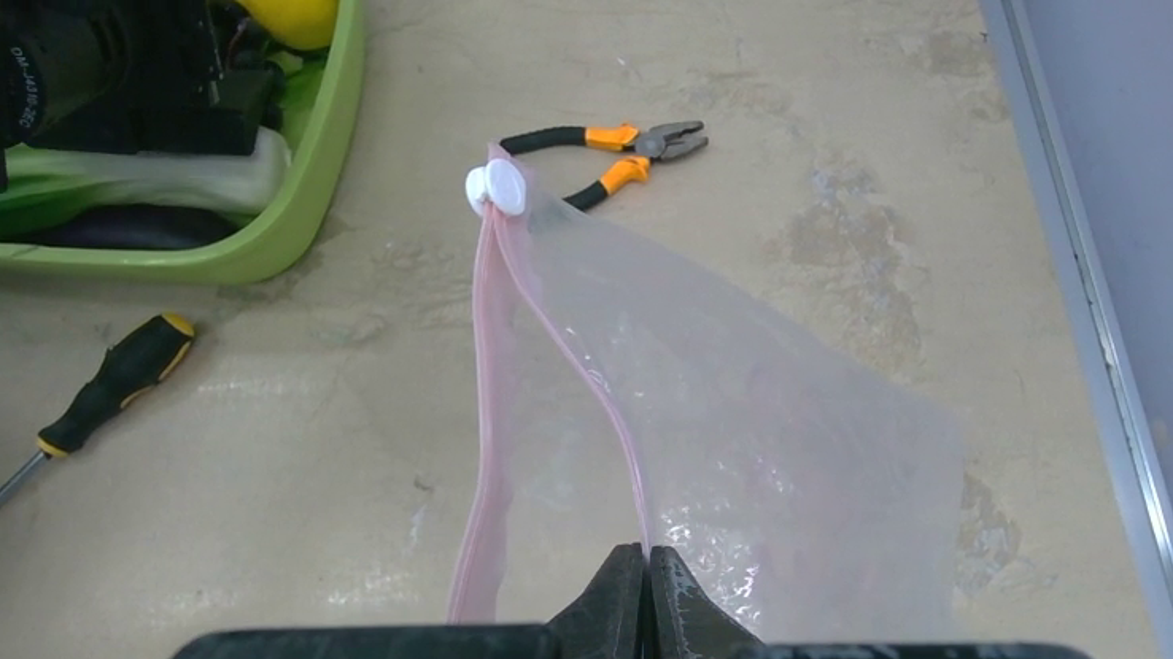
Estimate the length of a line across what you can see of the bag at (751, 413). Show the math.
Real span: about 30.1 cm
Opposite edges: (479, 393), (956, 429)
Apparent span = sqrt((956 - 479)^2 + (429 - 393)^2) = 478 px
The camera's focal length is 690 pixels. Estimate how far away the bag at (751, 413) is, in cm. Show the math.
Distance from the camera = focal length * real span / apparent span = 690 * 30.1 / 478 = 43.4 cm
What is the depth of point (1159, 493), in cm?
45.3
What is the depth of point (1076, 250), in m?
0.51
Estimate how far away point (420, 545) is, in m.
0.41
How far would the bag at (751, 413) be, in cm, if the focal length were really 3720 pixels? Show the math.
Distance from the camera = focal length * real span / apparent span = 3720 * 30.1 / 478 = 234.3 cm
